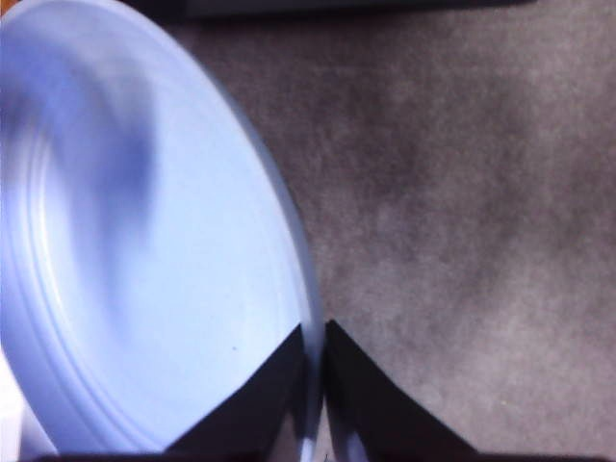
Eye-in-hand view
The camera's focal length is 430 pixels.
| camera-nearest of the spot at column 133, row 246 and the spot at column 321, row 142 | The spot at column 133, row 246. |
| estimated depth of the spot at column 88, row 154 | 7.0 inches. |
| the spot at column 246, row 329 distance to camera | 5.6 inches. |
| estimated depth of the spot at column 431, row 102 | 7.1 inches. |
